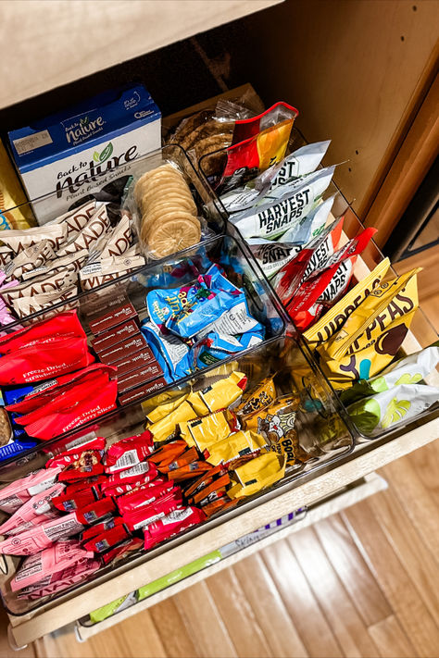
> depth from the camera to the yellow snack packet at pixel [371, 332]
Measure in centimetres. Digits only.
93.1
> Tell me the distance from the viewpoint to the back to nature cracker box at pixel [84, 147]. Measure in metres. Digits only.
0.914
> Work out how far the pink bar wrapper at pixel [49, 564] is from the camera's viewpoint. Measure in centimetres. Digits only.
87.8
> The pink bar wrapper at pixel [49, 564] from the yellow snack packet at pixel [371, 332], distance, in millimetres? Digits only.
398
